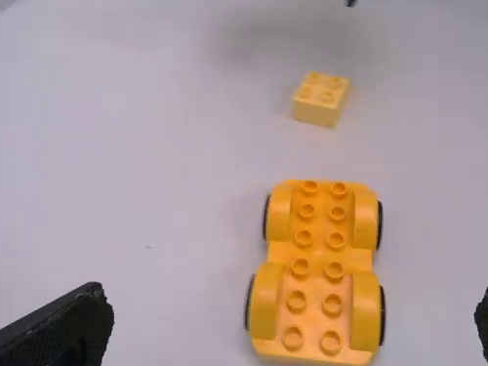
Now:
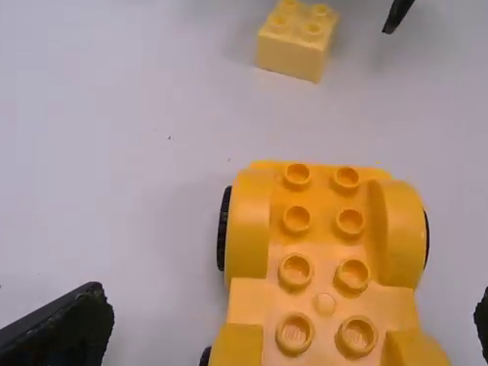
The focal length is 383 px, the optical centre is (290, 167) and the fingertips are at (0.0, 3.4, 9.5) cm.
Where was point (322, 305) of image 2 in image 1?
[317, 255]
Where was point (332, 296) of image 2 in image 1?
[323, 251]
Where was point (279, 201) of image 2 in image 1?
[297, 201]
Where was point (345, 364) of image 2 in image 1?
[327, 284]
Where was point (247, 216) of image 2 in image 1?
[277, 209]
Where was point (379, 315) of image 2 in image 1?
[348, 262]
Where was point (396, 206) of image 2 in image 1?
[361, 205]
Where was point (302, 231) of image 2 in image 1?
[309, 217]
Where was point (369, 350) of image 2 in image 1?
[340, 277]
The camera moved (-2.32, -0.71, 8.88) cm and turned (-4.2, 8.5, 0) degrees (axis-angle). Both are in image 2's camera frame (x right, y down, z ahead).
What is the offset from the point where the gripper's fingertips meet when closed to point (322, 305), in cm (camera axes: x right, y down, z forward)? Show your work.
In image 1: (317, 255)
Lens distortion: small
Corrected for the turn = (317, 255) rotated by (4.2, -8.5, 0) degrees = (260, 226)
Shift in y = 226 - 305 = -79 px
Pixels from centre = 226 - 167 = 59 px
Depth = (focal length * move down - pixels from centre * move ahead) / shift = (383 * (-0.71) - 59 * 8.88) / (-79) = (-271.93 - 523.92) / (-79) = -795.85 / (-79) = 10.1 cm
Right of the camera = (x - centre x) * depth / focal length = (322 - 290) * 10.1 / 383 = 0.8 cm
Down from the camera = (y - centre y) * depth / focal length = (305 - 167) * 10.1 / 383 = 3.6 cm
Offset = (right, down, depth) - fingertips = (0.8, 3.6, 10.1) - (0.0, 3.4, 9.5) = (0.8, 0.2, 0.6) cm
Between the fingers? yes
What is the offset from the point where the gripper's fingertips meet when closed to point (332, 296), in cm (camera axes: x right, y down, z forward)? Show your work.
In image 1: (323, 251)
Lens distortion: small
Corrected for the turn = (323, 251) rotated by (4.2, -8.5, 0) degrees = (266, 222)
Shift in y = 222 - 296 = -74 px
Pixels from centre = 222 - 167 = 55 px
Depth = (focal length * move down - pixels from centre * move ahead) / shift = (383 * (-0.71) - 55 * 8.88) / (-74) = (-271.93 - 488.4) / (-74) = -760.33 / (-74) = 10.3 cm
Right of the camera = (x - centre x) * depth / focal length = (332 - 290) * 10.3 / 383 = 1.1 cm
Down from the camera = (y - centre y) * depth / focal length = (296 - 167) * 10.3 / 383 = 3.5 cm
Offset = (right, down, depth) - fingertips = (1.1, 3.5, 10.3) - (0.0, 3.4, 9.5) = (1.1, 0.1, 0.8) cm
Between the fingers? maybe
